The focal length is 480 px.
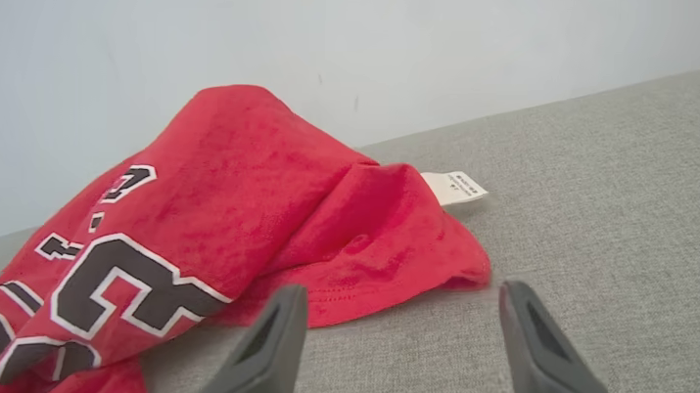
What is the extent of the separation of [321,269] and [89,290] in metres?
0.098

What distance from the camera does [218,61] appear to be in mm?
636

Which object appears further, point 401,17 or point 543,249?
point 401,17

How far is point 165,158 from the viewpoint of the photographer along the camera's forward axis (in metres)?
0.238

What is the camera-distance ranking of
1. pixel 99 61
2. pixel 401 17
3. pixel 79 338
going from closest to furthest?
pixel 79 338 < pixel 401 17 < pixel 99 61

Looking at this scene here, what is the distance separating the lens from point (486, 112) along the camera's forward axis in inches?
23.66

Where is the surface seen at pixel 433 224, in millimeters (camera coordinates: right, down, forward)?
(42, 13, 236)

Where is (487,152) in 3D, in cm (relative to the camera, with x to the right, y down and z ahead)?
(10.0, -3.3, 34.8)

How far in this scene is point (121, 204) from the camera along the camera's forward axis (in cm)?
22.4

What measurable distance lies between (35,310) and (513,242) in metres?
0.227

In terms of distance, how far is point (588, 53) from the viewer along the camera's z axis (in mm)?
551

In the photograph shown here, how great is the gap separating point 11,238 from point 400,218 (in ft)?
1.501

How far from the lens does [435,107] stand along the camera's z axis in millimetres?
611

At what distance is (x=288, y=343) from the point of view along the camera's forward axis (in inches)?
3.74

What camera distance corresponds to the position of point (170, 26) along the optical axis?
629mm

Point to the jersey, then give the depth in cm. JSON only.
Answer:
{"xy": [117, 287], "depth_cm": 21.4}

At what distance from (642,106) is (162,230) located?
1.106 ft

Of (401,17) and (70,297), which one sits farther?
(401,17)
